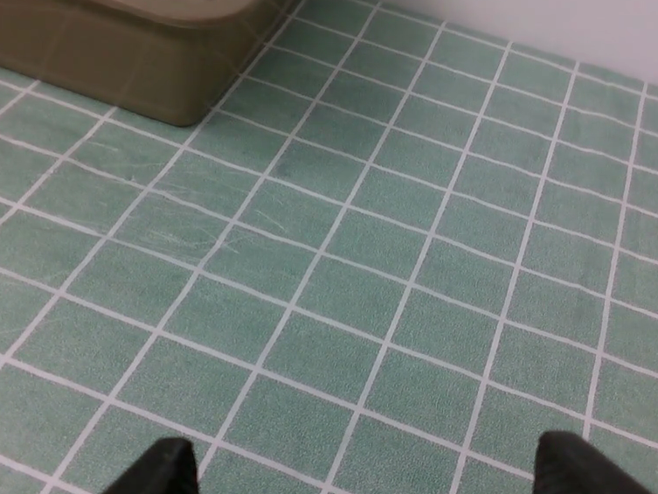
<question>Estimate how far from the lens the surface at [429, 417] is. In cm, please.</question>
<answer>Roughly 34.7 centimetres</answer>
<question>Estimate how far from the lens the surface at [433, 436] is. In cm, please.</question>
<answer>Roughly 34.1 centimetres</answer>
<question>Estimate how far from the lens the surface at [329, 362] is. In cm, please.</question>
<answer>Roughly 36.2 centimetres</answer>
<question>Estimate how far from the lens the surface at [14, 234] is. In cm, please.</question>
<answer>Roughly 39.0 centimetres</answer>
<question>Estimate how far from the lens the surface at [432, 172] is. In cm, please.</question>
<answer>Roughly 47.0 centimetres</answer>
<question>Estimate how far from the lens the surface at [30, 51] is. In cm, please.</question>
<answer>Roughly 44.9 centimetres</answer>
